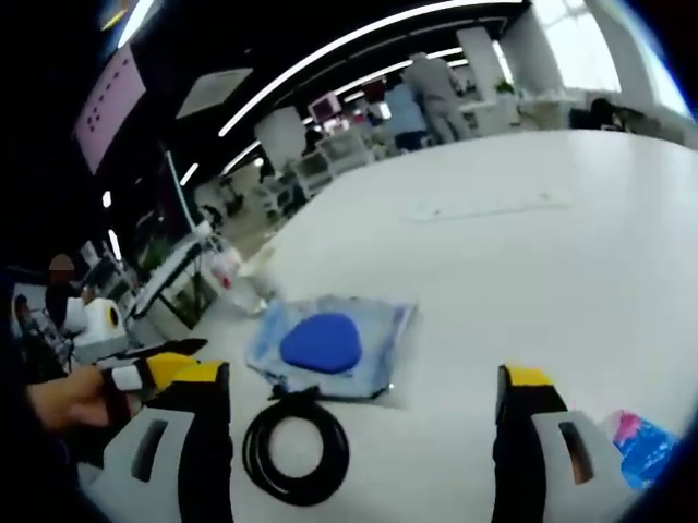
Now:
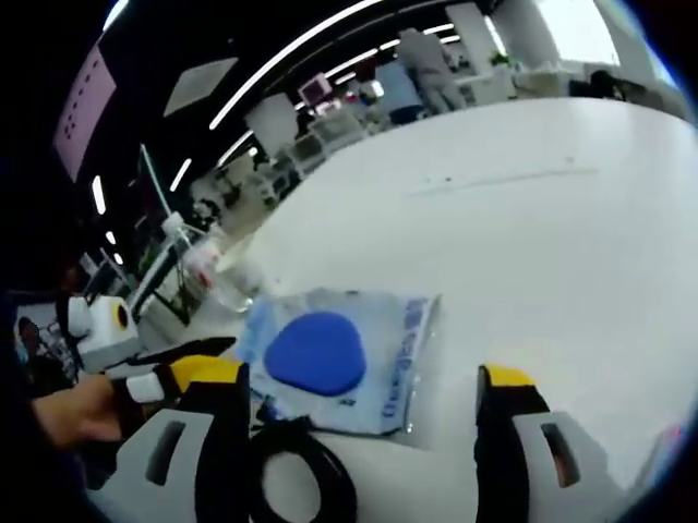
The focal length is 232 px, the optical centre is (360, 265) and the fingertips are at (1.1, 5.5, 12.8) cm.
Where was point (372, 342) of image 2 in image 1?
[367, 335]
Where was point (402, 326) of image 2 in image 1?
[390, 323]
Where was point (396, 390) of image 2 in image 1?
[382, 367]
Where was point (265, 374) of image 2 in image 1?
[279, 360]
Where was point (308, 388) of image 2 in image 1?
[315, 368]
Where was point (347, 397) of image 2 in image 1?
[346, 373]
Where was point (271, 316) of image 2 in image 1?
[284, 316]
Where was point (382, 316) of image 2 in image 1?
[375, 316]
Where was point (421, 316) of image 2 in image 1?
[403, 316]
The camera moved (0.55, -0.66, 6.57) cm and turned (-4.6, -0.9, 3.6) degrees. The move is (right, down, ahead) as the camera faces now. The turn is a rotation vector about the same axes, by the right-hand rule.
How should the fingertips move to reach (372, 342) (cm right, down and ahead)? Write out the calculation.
Match in image 1: (367, 335)
Lens distortion: small
Corrected for the turn = (367, 335) rotated by (4.6, 0.9, -3.6) degrees = (374, 314)
Shift in y = 314 - 342 = -28 px
Pixels from centre = 314 - 265 = 49 px
Depth = (focal length · move down - pixels from centre · move ahead) / shift = (232 · (-0.66) - 49 · 6.57) / (-28) = (-153.12 - 321.93) / (-28) = -475.05 / (-28) = 17.0 cm
Right of the camera ≈ 0.9 cm
Down from the camera ≈ 5.9 cm
Offset = (right, down, depth) - fingertips = (0.9, 5.9, 17.0) - (1.1, 5.5, 12.8) = (-0.2, 0.4, 4.2) cm
If I closed now, would that point be between the fingertips? no
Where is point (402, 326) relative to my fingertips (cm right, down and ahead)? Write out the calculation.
Match in image 1: (390, 323)
Lens distortion: small
Corrected for the turn = (390, 323) rotated by (4.6, 0.9, -3.6) degrees = (396, 302)
Shift in y = 302 - 326 = -24 px
Pixels from centre = 302 - 265 = 37 px
Depth = (focal length · move down - pixels from centre · move ahead) / shift = (232 · (-0.66) - 37 · 6.57) / (-24) = (-153.12 - 243.09) / (-24) = -396.21 / (-24) = 16.5 cm
Right of the camera ≈ 3.2 cm
Down from the camera ≈ 4.5 cm
Offset = (right, down, depth) - fingertips = (3.2, 4.5, 16.5) - (1.1, 5.5, 12.8) = (2.1, -1.0, 3.7) cm
If I closed now, would that point be between the fingertips? no
